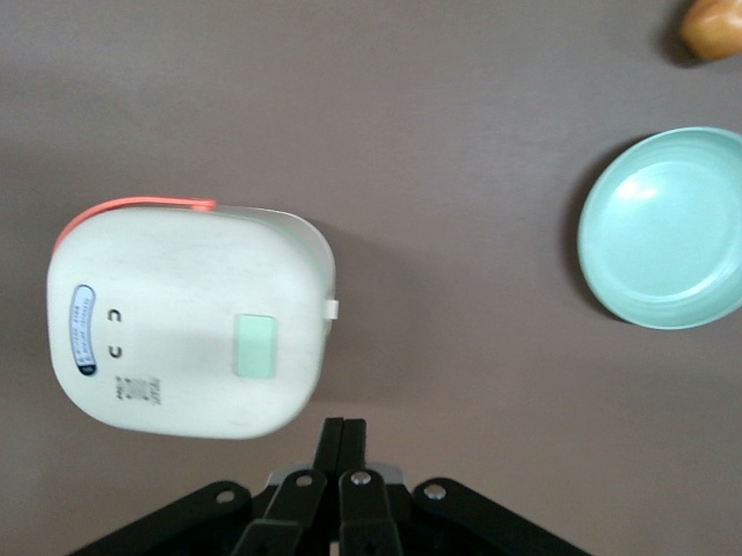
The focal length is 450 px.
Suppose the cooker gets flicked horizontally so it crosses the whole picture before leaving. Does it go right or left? right
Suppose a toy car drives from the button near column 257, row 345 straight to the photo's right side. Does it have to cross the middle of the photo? yes
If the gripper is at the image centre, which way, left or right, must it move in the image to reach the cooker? left
